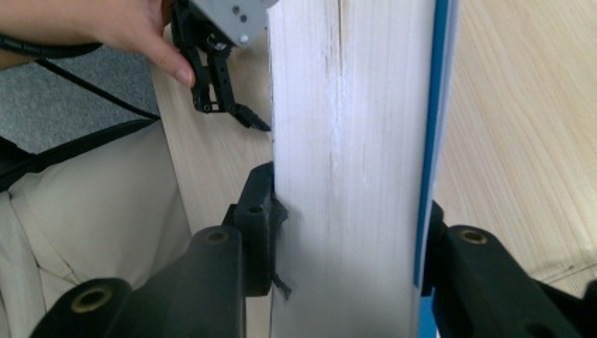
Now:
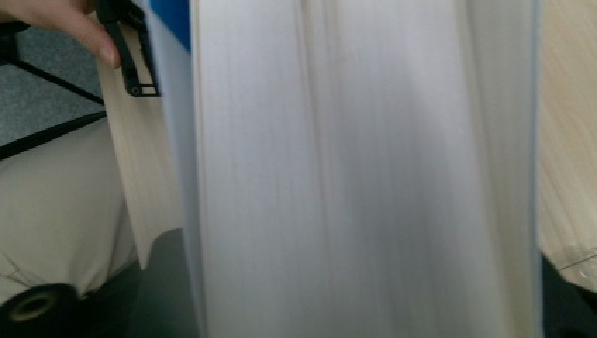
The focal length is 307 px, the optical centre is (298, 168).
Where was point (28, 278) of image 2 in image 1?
[81, 279]
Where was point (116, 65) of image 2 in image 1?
[192, 85]
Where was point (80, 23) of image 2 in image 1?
[160, 46]
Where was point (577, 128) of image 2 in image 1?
[594, 141]
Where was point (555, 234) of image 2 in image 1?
[575, 236]
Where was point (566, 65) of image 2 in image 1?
[583, 84]
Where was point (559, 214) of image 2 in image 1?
[579, 219]
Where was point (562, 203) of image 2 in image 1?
[581, 209]
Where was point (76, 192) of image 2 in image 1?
[125, 198]
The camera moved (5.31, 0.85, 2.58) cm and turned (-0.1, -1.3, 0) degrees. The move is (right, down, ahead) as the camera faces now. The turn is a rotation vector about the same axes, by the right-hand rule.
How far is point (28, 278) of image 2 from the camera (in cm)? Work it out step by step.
Same point in image 1: (81, 279)
Lens distortion: small
Without the rotation = (81, 279) rotated by (0.1, 1.3, 0) degrees = (91, 277)
Parallax in x = 91 - 28 = 63 px
Pixels from centre = 91 - 298 = -207 px
Depth = (focal length · move right - pixels from centre · move ahead) / parallax = (307 · 5.31 - (-207) · 2.58) / 63 = (1630.17 - (-534.06)) / 63 = 2164.23 / 63 = 34.4 cm
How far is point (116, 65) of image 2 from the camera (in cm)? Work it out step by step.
Same point in image 1: (192, 85)
Lens distortion: small
Without the rotation = (192, 85) rotated by (0.1, 1.3, 0) degrees = (200, 85)
Parallax in x = 200 - 116 = 84 px
Pixels from centre = 200 - 298 = -98 px
Depth = (focal length · move right - pixels from centre · move ahead) / parallax = (307 · 5.31 - (-98) · 2.58) / 84 = (1630.17 - (-252.84)) / 84 = 1883.01 / 84 = 22.4 cm
